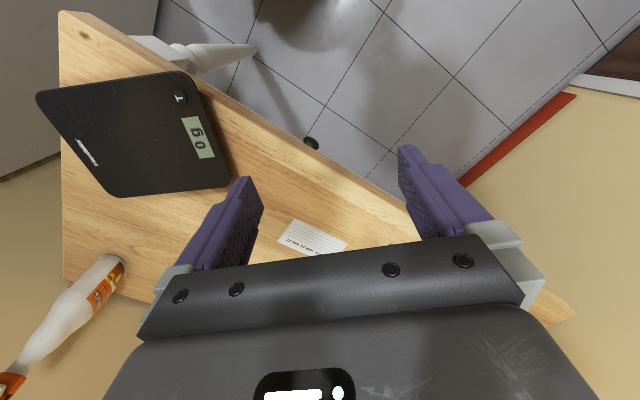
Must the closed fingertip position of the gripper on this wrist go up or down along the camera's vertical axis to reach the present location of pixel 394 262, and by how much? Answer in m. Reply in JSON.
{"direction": "down", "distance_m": 0.030}

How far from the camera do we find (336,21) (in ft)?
2.879

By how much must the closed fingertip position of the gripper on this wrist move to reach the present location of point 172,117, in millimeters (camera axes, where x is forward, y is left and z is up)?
(157, 204, 99)

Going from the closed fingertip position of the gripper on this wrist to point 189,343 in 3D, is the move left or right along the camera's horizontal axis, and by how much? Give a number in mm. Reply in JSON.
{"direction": "left", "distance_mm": 34}

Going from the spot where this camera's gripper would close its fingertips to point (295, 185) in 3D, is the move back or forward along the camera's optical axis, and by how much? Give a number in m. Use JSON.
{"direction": "forward", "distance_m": 0.239}

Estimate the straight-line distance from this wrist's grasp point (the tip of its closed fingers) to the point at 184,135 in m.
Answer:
0.272

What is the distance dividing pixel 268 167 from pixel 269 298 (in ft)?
1.083

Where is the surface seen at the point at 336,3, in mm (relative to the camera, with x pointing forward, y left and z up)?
(847, -61, 730)

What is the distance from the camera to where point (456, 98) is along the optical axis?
1.033 meters

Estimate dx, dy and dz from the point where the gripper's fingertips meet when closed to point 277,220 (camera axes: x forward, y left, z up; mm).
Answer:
(286, 85, -53)

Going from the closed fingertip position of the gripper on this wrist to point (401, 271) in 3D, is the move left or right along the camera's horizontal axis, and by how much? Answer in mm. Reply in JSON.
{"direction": "right", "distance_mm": 18}

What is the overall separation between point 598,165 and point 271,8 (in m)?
1.297

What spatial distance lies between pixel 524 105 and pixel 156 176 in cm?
143.8

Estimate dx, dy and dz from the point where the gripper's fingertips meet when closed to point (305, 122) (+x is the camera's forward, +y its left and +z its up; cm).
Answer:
(94.8, 7.3, 36.1)

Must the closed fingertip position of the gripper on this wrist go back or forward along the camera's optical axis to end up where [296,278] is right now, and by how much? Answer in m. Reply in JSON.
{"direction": "back", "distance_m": 0.089}

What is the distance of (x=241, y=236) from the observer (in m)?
0.126

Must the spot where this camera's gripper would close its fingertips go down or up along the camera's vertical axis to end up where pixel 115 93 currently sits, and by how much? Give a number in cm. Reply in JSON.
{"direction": "up", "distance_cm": 12.3}

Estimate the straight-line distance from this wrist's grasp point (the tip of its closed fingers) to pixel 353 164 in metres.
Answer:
1.104

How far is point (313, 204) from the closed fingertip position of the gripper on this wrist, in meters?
0.264

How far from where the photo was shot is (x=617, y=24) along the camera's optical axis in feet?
2.872
